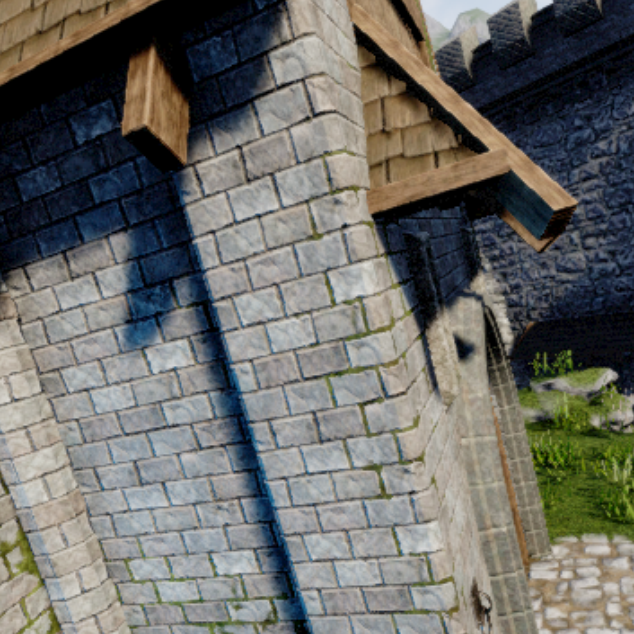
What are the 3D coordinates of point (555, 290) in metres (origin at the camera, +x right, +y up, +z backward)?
(9.83, 1.01, -23.74)

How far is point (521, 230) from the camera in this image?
4.04 m

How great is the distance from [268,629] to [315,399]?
1865 mm

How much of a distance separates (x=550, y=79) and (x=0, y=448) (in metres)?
22.8

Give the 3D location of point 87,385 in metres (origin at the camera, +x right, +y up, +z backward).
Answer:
(-1.62, -0.50, -4.04)

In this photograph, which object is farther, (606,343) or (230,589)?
(606,343)

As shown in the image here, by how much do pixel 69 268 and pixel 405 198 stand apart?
7.52 ft

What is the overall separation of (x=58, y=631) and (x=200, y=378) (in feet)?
7.78

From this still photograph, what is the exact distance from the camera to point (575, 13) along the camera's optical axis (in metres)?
20.2

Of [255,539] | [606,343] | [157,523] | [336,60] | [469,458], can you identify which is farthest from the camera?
[606,343]

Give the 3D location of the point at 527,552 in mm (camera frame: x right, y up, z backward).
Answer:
(2941, -3309, -7700)

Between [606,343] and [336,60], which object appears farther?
[606,343]

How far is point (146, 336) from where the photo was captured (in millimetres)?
3803

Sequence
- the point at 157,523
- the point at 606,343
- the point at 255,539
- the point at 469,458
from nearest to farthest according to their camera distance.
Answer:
the point at 255,539, the point at 157,523, the point at 469,458, the point at 606,343

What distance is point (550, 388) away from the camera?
43.7 ft

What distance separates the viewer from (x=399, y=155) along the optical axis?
3.35 m

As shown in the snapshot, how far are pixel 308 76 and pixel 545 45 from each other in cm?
2205

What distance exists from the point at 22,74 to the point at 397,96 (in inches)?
79.8

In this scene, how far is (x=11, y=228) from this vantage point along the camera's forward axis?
404cm

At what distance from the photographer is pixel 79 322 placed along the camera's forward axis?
3969 mm

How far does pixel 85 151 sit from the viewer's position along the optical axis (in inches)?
147

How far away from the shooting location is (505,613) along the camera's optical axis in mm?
4447

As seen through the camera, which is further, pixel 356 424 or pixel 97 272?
pixel 97 272
